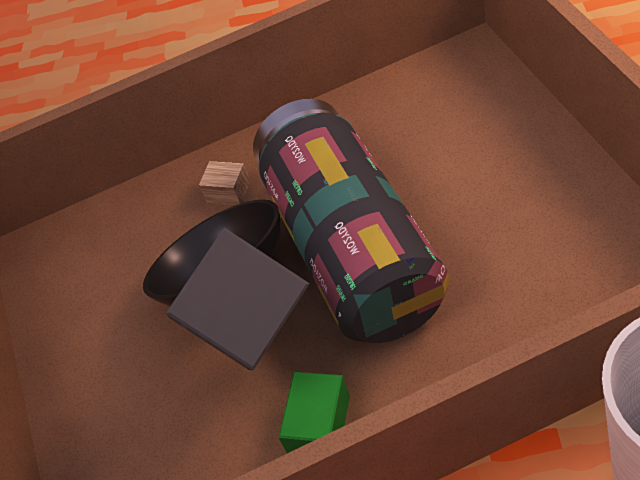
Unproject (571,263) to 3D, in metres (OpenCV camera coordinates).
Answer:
(0.142, 0.013, 0.503)

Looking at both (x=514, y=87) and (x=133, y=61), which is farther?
(x=133, y=61)

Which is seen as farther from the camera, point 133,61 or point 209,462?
point 133,61

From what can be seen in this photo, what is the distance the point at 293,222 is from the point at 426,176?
108 millimetres

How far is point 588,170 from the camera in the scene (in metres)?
0.541

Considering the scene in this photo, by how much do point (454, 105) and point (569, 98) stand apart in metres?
0.076

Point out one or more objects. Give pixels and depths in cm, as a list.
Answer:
- block (237,299): 42.7 cm

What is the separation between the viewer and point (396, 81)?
0.623 metres

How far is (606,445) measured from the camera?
43.8cm

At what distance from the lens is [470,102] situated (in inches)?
23.46

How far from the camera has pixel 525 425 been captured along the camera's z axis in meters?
0.439

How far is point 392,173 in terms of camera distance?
22.48 inches

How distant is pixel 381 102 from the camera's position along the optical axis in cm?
61.3

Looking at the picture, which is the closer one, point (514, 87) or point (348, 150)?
point (348, 150)

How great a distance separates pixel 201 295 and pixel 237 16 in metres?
0.352

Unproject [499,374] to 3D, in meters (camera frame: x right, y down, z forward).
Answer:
(0.079, 0.059, 0.390)

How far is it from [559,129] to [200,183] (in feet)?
0.762

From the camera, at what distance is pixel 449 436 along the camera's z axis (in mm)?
414
